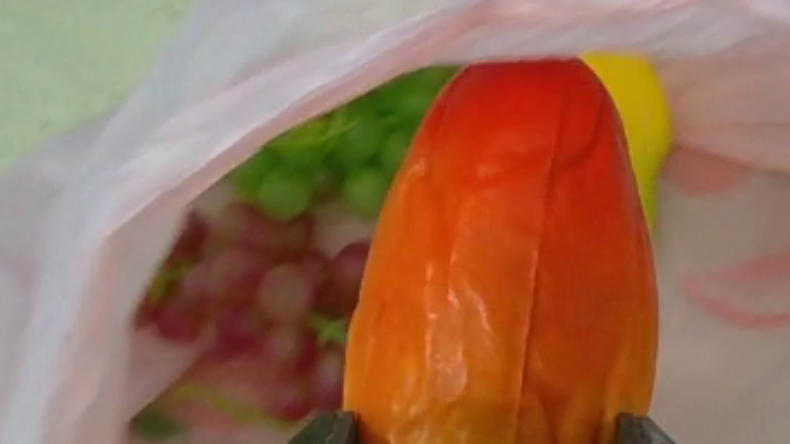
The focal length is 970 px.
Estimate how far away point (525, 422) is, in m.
0.13
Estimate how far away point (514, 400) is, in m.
0.13
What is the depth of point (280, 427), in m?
0.34
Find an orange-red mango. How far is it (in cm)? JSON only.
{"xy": [501, 373], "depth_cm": 13.1}
